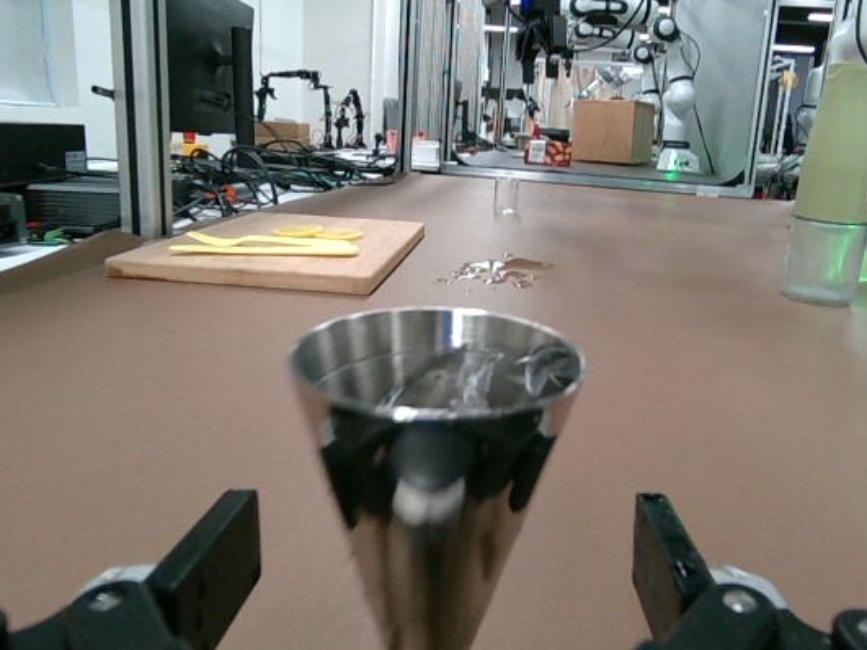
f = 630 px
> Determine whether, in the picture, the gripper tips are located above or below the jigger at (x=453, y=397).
below
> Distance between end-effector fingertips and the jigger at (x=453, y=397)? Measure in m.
approx. 0.037 m
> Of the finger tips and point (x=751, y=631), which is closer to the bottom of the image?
point (x=751, y=631)
